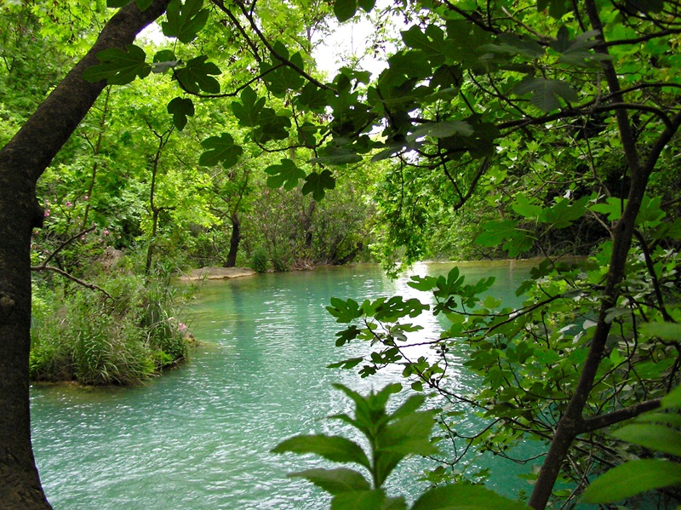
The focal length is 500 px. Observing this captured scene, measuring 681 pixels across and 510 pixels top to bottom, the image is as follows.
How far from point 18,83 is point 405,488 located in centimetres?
1058

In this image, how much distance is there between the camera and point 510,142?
196 centimetres

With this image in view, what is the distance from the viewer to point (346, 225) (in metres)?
23.0

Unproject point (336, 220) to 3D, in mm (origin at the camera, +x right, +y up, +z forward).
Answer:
(-174, 1549, 22891)

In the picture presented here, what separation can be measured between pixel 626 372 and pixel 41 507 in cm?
152

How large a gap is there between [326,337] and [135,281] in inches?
120

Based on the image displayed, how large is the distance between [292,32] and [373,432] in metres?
5.67

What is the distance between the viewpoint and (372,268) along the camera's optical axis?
2102cm

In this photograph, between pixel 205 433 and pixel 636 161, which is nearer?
pixel 636 161

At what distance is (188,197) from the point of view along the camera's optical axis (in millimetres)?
8555

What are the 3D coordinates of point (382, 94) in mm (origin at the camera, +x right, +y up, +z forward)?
(67, 256, 804)

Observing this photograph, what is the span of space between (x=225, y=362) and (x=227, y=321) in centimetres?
295

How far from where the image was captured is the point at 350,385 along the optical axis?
18.3 ft

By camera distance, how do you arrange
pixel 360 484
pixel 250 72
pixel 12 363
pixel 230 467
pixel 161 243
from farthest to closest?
pixel 161 243
pixel 250 72
pixel 230 467
pixel 12 363
pixel 360 484

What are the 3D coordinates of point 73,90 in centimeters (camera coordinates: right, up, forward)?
(-88, 54, 167)

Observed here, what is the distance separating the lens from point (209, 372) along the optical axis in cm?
658

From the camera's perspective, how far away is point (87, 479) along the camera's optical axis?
3881 millimetres

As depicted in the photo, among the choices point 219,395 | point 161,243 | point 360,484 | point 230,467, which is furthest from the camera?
point 161,243

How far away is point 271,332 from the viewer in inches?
343

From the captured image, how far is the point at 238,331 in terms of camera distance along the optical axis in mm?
8914

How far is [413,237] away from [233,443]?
2485 millimetres

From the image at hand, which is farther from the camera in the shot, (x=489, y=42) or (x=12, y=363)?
(x=12, y=363)

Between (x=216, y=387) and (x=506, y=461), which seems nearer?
(x=506, y=461)
